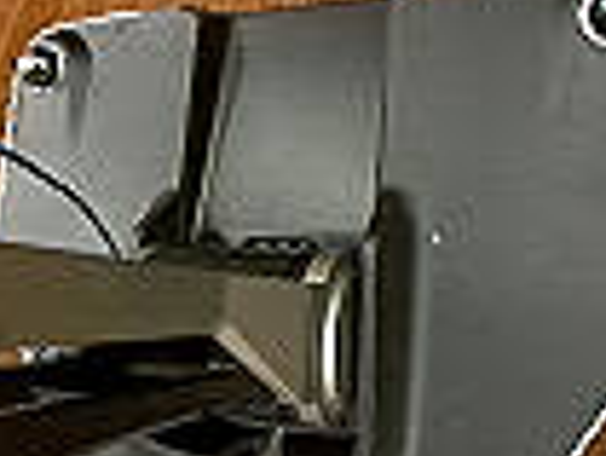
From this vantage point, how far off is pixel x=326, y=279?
35.5 centimetres.
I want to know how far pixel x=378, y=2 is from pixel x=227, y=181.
21.7 centimetres.
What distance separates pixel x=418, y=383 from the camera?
36.6 centimetres.
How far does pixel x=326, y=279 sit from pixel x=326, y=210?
10.8 centimetres.
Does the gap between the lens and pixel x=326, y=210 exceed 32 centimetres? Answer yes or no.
Yes.
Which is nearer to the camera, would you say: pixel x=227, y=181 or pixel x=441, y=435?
Pixel x=441, y=435.
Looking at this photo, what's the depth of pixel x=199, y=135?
51.0 centimetres.
